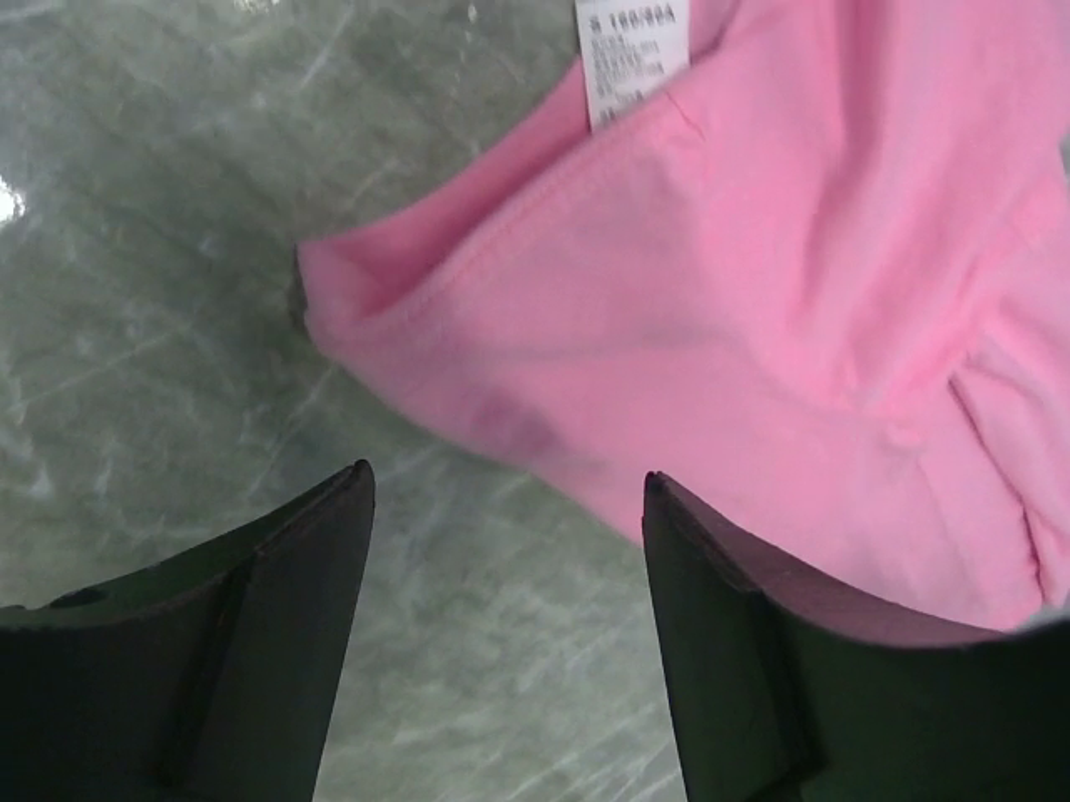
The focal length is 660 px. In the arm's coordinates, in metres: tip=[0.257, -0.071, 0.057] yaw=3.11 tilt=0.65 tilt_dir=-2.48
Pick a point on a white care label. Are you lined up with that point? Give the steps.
White care label: pixel (632, 40)
Where the gripper would land, going straight down: (441, 412)
Error right in the image ≈ 0.059 m
Error up in the image ≈ 0.091 m
Image right, in the arm's axes = (cos(yaw), sin(yaw)) = (cos(3.11), sin(3.11)) = (-1.000, 0.032)
Image up, in the arm's axes = (-sin(yaw), cos(yaw)) = (-0.032, -1.000)
Move = error right × image right + error up × image up = 0.059 × (-1.000, 0.032) + 0.091 × (-0.032, -1.000) = (-0.062, -0.089) m
Target = tip + move = (0.257, -0.071) + (-0.062, -0.089) = (0.195, -0.160) m
Length of the move = √((-0.062)² + (-0.089)²) = 0.108 m
Lined up (within 0.02 m)? 0.108 ≥ 0.02, so no
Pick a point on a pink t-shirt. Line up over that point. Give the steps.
Pink t-shirt: pixel (778, 291)
Where the gripper would land, going straight down: (441, 412)
Error right in the image ≈ 0.125 m
Error up in the image ≈ 0.016 m
Image right, in the arm's axes = (cos(yaw), sin(yaw)) = (cos(3.11), sin(3.11)) = (-1.000, 0.032)
Image up, in the arm's axes = (-sin(yaw), cos(yaw)) = (-0.032, -1.000)
Move = error right × image right + error up × image up = 0.125 × (-1.000, 0.032) + 0.016 × (-0.032, -1.000) = (-0.126, -0.012) m
Target = tip + move = (0.257, -0.071) + (-0.126, -0.012) = (0.131, -0.083) m
Length of the move = √((-0.126)² + (-0.012)²) = 0.127 m
Lined up already (within 0.02 m)? 0.127 ≥ 0.02, so no
